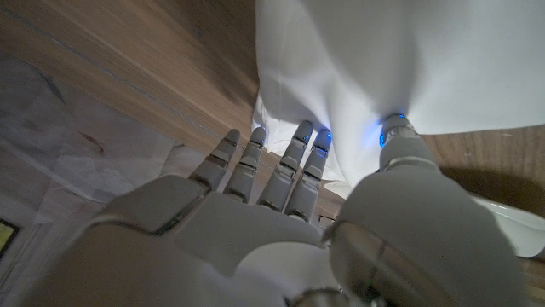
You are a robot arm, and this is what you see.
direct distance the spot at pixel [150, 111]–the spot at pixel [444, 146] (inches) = 16.9
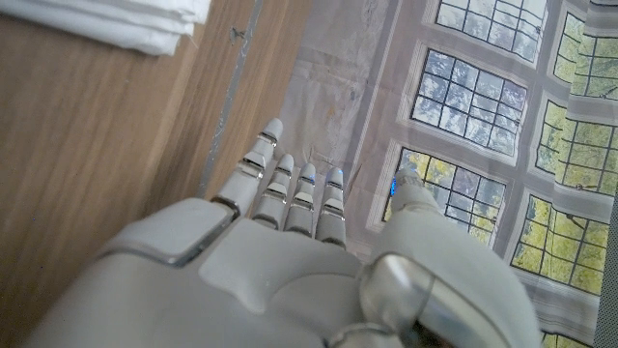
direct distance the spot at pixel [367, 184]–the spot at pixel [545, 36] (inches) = 22.9
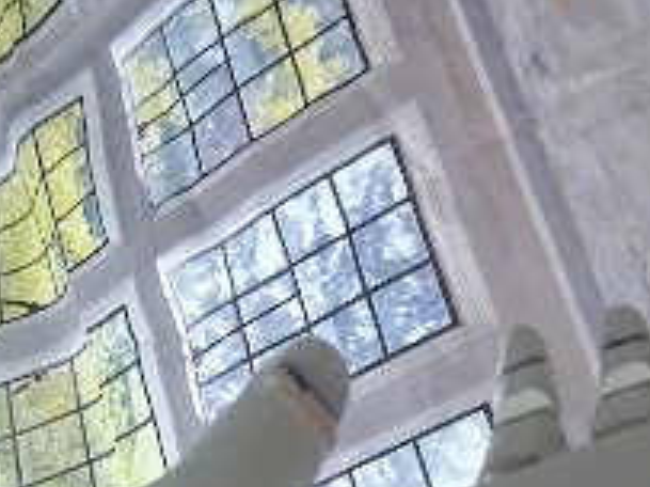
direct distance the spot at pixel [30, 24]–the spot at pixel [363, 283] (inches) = 22.0
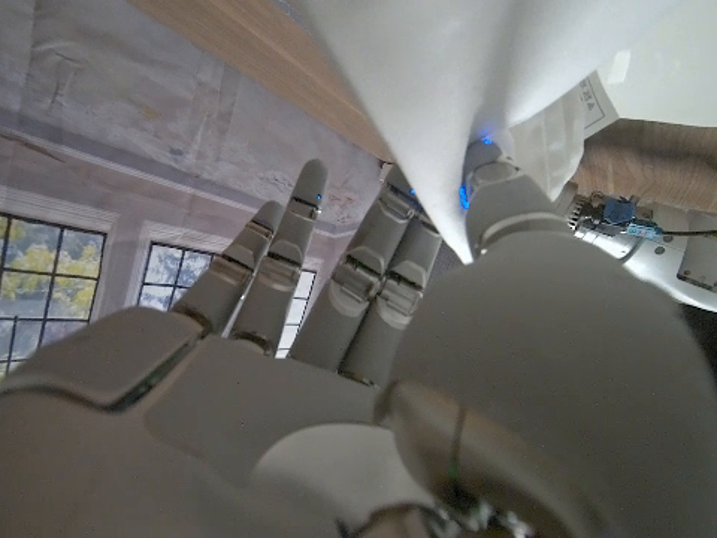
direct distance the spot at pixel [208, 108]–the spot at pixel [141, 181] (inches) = 6.2
